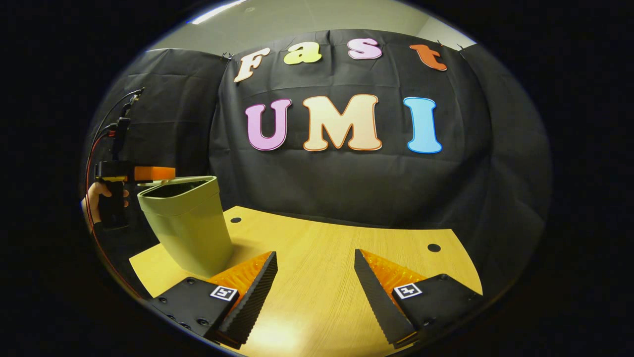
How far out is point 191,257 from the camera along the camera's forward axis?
28.0 cm

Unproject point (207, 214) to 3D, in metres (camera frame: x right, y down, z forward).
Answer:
(-0.254, 0.055, 0.332)

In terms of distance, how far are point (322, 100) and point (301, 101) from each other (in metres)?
0.11

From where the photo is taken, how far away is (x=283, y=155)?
798 millimetres

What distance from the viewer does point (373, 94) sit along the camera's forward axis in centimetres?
57.4

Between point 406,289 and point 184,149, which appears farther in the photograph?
point 184,149

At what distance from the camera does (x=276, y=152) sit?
809 millimetres

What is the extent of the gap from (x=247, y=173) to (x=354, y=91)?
0.76 meters

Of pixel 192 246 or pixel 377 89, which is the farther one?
pixel 377 89

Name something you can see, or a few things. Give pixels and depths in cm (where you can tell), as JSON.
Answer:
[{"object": "bare wooden desktop", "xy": [317, 277], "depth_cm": 38.2}, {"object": "plain white ceiling", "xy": [297, 20]}]

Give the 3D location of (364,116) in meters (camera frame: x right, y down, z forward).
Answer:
(0.225, -0.387, 0.617)

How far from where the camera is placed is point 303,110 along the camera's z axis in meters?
0.70

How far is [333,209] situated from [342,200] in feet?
0.25

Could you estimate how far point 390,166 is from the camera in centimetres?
63.8

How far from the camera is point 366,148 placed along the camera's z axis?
65.3 centimetres

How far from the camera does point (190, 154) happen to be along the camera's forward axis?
2.846ft

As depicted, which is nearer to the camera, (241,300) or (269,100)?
(241,300)

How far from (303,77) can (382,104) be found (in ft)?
1.46
